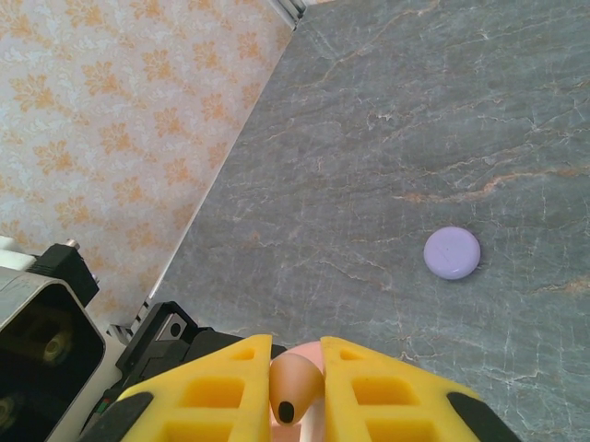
Euclidean the salmon-pink earbud near (293,385)–point (536,284) (centimetres) = 28.7
the salmon-pink earbud near (293,385) distance to camera (centimetres) = 8.4
depth of point (187,281) (centimetres) = 59.4
